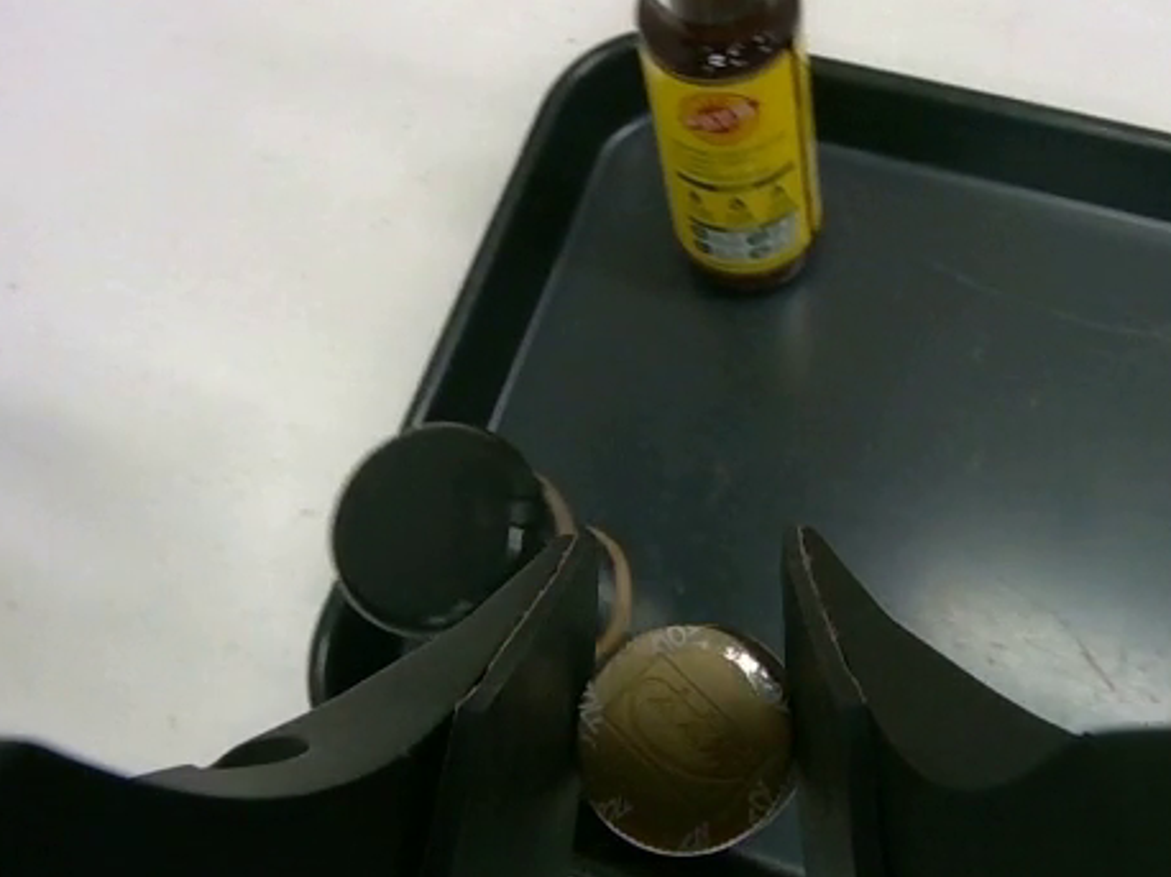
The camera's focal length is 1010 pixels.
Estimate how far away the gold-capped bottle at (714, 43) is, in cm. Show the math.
Physical size ≈ 3.4 cm
Edge pixels: (643, 51), (798, 34)
Apparent size = √((798 − 643)² + (51 − 34)²) = 156 px
Distance = focal length × physical size ÷ apparent size = 1010 × 3.4 ÷ 156 = 22.0 cm
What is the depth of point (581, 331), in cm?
31.3
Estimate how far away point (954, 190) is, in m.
0.32
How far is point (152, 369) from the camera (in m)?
0.32
